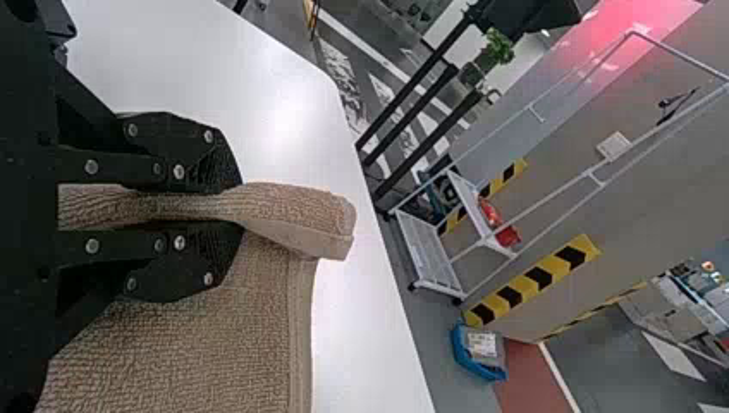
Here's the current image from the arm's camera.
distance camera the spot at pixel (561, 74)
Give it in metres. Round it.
Close to 2.28 m.

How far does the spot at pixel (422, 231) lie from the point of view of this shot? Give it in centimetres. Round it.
I'd say 239 cm.

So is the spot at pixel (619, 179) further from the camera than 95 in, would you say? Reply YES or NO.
NO

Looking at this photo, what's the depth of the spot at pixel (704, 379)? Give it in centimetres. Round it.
The spot at pixel (704, 379) sits about 584 cm away.

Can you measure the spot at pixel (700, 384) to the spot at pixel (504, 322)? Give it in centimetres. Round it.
About 551 cm, straight-line.

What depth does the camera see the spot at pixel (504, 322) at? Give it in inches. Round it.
It's 87 in away.

